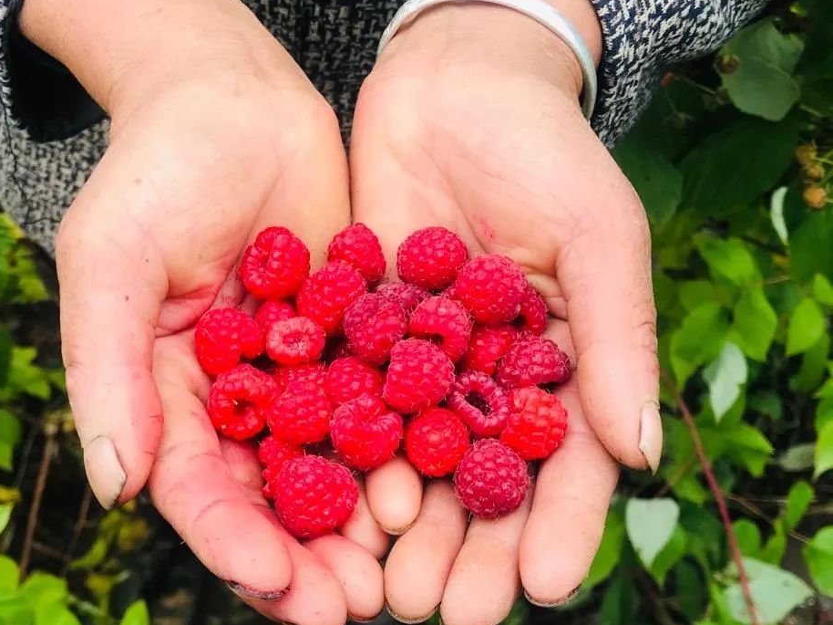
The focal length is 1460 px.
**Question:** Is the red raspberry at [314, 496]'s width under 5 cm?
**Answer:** Yes

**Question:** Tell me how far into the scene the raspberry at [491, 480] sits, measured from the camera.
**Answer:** 38.9 cm

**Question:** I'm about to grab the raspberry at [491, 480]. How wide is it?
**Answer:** 2.0 cm

